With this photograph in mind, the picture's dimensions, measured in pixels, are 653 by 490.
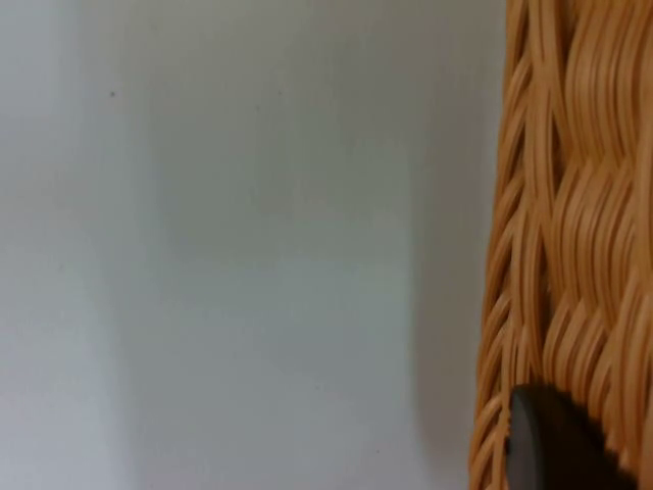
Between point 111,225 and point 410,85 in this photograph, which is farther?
point 410,85

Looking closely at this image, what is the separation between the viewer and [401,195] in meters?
0.219

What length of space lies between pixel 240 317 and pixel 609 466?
0.393 feet

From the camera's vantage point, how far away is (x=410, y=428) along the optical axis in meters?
0.243

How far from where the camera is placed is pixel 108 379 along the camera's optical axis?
184mm

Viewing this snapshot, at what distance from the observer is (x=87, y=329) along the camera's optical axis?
179mm

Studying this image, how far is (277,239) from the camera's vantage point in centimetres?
20.1

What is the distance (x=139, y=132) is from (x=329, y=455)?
5.11 inches

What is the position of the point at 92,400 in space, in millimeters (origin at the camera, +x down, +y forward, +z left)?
(42, 183, 69)

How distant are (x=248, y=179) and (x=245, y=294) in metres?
0.037

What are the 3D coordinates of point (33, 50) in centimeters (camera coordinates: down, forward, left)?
(-5.2, 15.9, 7.5)

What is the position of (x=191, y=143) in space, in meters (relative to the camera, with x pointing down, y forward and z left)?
(-0.033, 0.182, 0.040)

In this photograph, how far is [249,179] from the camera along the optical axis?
0.631 feet

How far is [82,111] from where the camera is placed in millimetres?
167

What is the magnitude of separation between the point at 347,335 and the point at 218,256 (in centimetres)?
5.6

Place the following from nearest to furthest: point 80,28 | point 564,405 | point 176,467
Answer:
point 564,405, point 80,28, point 176,467

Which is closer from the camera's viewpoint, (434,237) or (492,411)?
(492,411)

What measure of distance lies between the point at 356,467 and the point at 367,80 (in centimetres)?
13.9

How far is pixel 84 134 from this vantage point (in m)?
0.169

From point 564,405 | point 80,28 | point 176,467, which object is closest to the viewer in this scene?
point 564,405

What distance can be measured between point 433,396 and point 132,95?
0.155 m

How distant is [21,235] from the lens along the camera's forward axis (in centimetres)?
16.6

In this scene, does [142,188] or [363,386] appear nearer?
[142,188]
